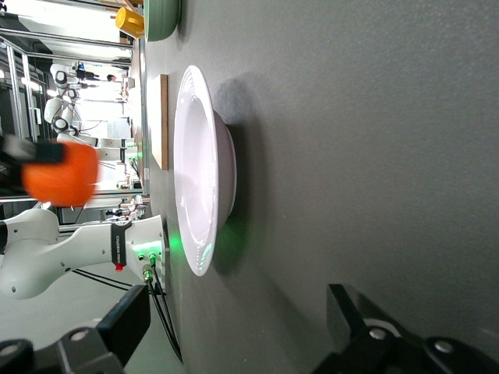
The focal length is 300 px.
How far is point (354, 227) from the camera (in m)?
0.143
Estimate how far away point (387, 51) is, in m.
0.121
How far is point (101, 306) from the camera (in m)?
0.898
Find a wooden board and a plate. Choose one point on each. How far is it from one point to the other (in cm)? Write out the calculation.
Wooden board: at (158, 93), depth: about 77.6 cm
Plate: at (203, 146), depth: about 36.4 cm
Offset across the image: about 26.8 cm
Depth offset = 77.6 - 36.4 = 41.2 cm
Total distance = sqrt(offset across the image^2 + depth offset^2) = sqrt(26.8^2 + 41.2^2) = 49.1 cm
